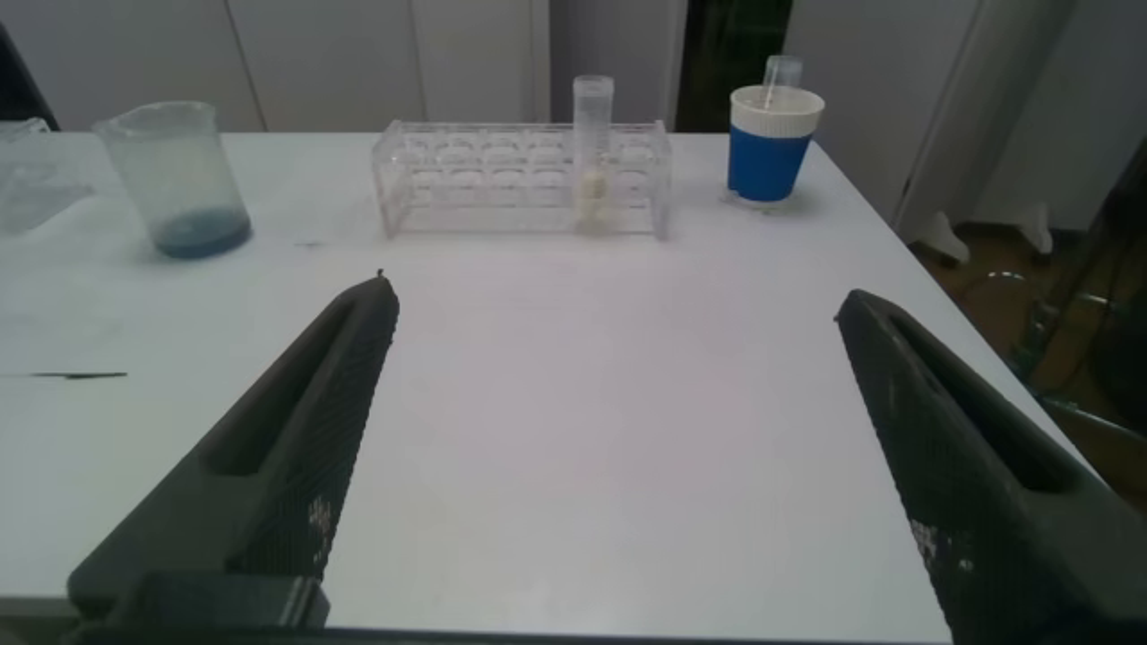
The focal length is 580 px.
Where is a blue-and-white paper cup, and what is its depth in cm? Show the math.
Location: (771, 131)
Edges: (772, 202), (778, 87)
Size in pixels = sqrt((778 - 772)^2 + (202 - 87)^2) = 115 px
Real size: about 9.8 cm
Distance = focal length * real size / size in pixels = 580 * 9.8 / 115 = 49.4 cm
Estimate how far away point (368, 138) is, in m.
0.667
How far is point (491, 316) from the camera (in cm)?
40.5
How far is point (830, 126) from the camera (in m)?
1.535
